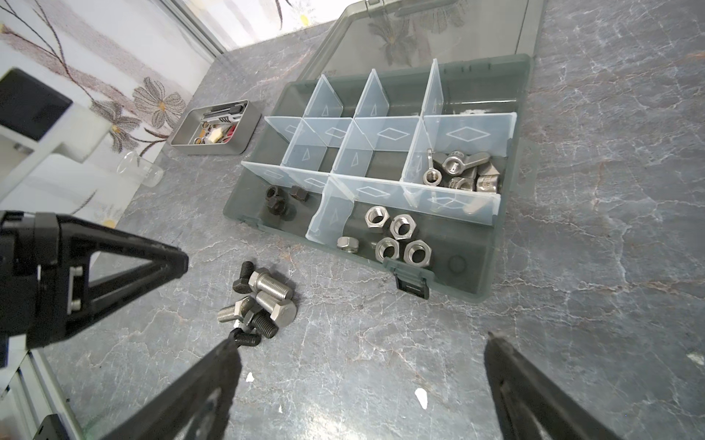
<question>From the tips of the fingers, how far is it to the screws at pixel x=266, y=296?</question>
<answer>0.210m.</answer>
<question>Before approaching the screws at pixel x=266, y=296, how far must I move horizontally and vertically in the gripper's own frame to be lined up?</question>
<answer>Left 0.103m, then down 0.112m.</answer>
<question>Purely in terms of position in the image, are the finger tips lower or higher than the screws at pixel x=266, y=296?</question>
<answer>Lower.</answer>
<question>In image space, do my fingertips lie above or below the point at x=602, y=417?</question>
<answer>Above.</answer>
